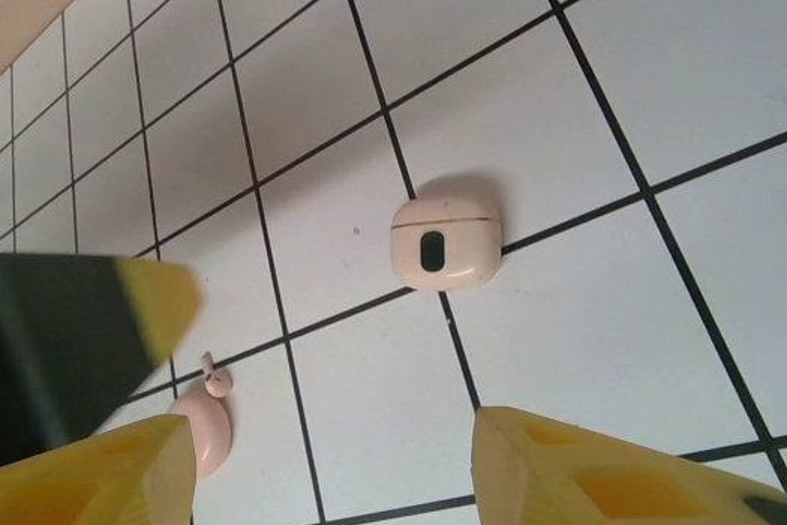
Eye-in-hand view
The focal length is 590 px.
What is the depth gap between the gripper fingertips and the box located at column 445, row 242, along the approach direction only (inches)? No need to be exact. Around 7 inches to go.
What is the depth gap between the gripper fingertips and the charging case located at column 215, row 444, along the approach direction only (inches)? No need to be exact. Around 7 inches to go.
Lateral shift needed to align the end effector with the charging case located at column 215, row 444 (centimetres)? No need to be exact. 6 centimetres to the left or so.
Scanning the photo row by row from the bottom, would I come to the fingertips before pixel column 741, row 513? No.
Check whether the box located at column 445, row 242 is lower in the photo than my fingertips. No.
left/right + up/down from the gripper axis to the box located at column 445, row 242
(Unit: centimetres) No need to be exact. Move the gripper 6 centimetres to the right and 5 centimetres down.
